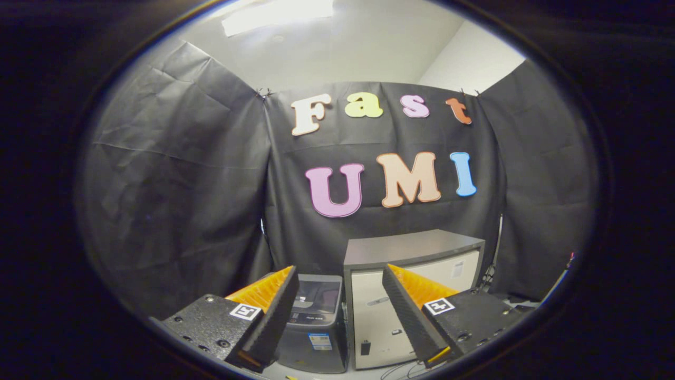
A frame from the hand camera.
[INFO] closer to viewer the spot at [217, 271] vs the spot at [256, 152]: The spot at [217, 271]
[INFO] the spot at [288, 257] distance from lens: 78.3 centimeters
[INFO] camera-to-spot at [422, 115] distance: 85.8 centimeters
